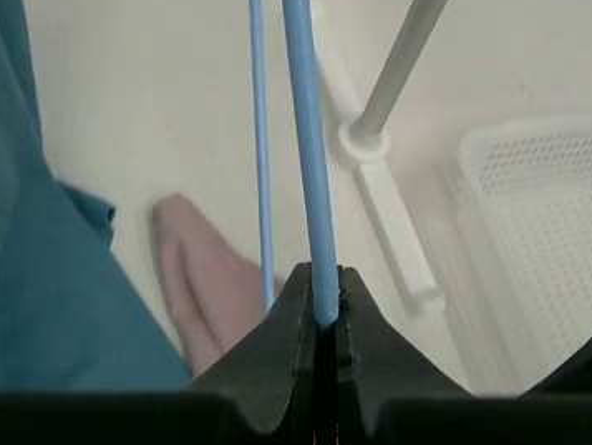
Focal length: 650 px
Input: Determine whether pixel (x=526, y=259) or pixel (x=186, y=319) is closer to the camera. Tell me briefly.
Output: Pixel (x=186, y=319).
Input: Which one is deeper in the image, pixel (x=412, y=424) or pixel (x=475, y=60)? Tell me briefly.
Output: I think pixel (x=475, y=60).
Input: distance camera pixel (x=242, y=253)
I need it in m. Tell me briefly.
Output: Its depth is about 0.582 meters.
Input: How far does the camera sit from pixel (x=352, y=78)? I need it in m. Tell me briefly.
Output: About 0.665 meters.
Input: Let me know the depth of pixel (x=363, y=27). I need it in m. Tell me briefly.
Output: Its depth is about 0.729 meters.
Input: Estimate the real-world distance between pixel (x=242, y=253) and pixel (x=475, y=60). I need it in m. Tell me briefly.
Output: Best guess: 0.373 meters.
